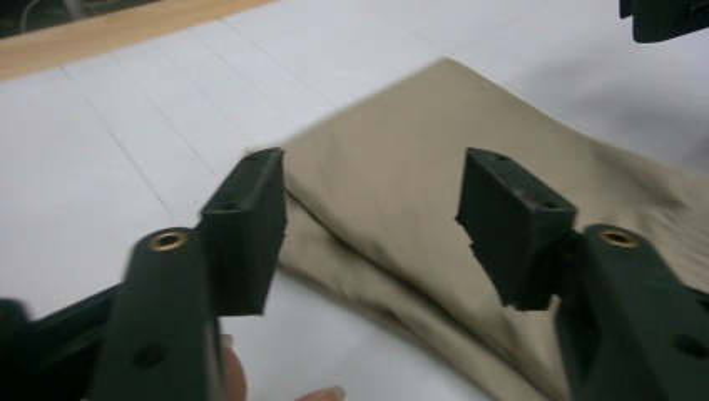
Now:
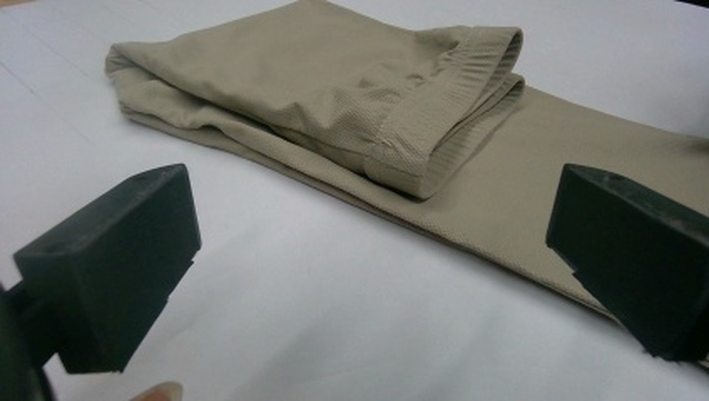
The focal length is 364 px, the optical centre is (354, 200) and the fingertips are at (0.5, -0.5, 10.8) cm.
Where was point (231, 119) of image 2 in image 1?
[408, 301]
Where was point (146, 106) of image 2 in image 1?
[301, 261]
